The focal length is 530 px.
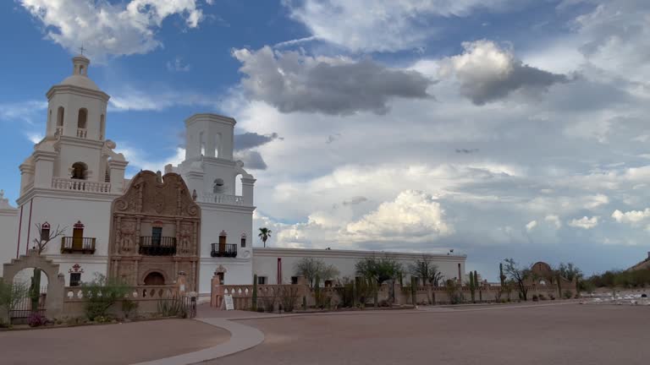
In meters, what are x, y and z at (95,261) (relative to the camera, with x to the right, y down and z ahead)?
(-14.82, 5.10, 34.12)

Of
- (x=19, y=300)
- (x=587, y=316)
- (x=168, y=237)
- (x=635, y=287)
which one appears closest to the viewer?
(x=19, y=300)

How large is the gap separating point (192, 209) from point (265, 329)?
67.0ft

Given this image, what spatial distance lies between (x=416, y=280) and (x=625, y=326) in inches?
1294

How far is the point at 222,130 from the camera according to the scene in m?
43.1

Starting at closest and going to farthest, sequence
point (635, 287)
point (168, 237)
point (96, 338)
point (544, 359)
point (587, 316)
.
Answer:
point (544, 359) < point (96, 338) < point (587, 316) < point (168, 237) < point (635, 287)

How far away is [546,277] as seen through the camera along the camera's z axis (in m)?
57.9

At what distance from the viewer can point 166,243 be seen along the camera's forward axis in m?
37.0

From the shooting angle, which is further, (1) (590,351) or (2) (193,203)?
(2) (193,203)

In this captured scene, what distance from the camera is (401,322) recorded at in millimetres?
23078

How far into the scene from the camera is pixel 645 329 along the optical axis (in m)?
19.2

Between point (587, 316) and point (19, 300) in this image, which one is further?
point (587, 316)

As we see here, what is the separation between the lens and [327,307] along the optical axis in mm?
32688

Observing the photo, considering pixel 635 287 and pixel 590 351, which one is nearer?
pixel 590 351

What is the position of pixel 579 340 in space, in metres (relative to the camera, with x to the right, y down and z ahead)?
(7.60, 4.74, 15.80)

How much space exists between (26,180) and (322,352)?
108ft

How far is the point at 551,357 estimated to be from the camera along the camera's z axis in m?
12.5

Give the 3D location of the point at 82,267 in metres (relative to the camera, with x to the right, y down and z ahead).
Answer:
(-15.43, 5.41, 33.66)

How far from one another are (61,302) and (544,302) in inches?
1494

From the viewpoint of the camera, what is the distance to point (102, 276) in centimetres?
2734

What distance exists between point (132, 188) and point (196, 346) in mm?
24055

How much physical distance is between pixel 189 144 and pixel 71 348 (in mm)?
30042

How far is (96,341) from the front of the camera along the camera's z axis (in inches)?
637
